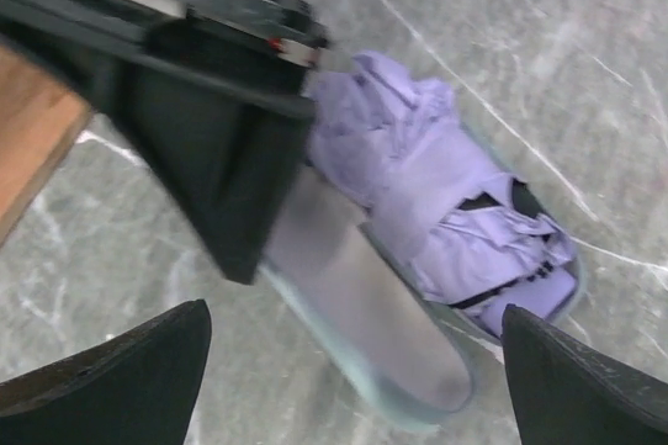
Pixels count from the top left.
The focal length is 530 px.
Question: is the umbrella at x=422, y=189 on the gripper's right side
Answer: yes

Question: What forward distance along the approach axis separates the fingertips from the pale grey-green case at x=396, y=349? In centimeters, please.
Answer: Still 6.7 cm.

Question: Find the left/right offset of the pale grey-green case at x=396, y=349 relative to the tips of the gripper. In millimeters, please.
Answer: 17 mm to the right, more or less.

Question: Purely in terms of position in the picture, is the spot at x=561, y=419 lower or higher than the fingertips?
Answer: The spot at x=561, y=419 is lower in the picture.

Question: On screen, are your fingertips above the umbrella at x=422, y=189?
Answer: No.

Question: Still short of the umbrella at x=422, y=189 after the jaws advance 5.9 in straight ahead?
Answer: no

